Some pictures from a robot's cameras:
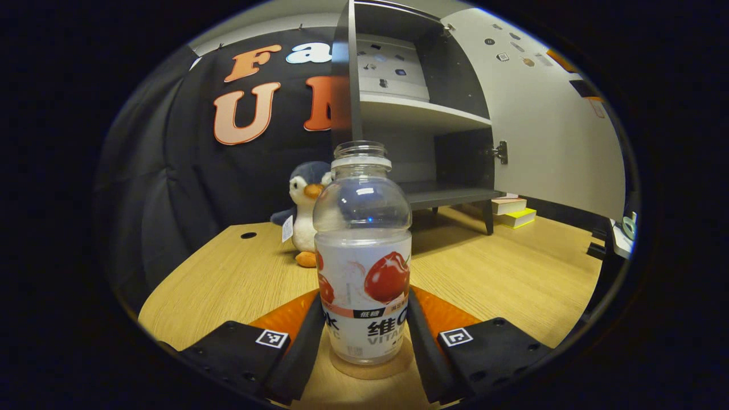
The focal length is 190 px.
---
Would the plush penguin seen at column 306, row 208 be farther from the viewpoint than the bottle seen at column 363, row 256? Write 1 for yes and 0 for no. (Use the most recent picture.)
1

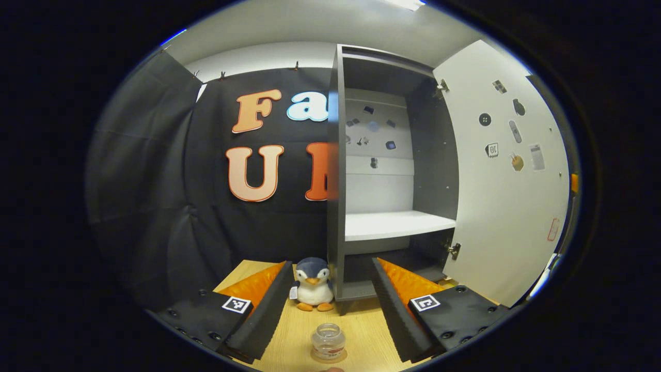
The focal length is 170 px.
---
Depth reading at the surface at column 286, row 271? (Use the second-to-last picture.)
About 0.320 metres.

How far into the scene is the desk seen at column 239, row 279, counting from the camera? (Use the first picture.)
0.275 metres.

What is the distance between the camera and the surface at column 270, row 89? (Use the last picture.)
Maybe 0.798 metres.

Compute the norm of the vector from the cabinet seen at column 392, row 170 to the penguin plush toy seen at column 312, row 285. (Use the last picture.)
Straight line: 0.572 metres.

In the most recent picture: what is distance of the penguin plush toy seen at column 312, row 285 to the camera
It's 0.417 metres away.

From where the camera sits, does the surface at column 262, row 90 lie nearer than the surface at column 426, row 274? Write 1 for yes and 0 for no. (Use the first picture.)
0

